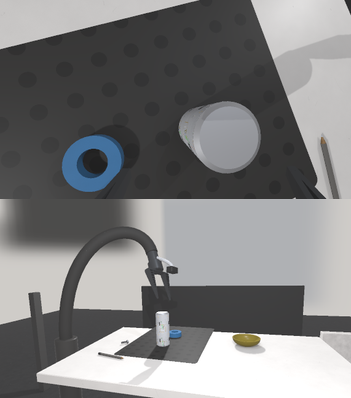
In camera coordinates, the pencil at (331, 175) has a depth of 28.5 cm.
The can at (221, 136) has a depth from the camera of 15.2 cm.
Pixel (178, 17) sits 29.5 cm from the camera.
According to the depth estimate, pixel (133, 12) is 29.2 cm from the camera.
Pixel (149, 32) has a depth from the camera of 29.1 cm.
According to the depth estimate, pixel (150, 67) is 28.8 cm from the camera.
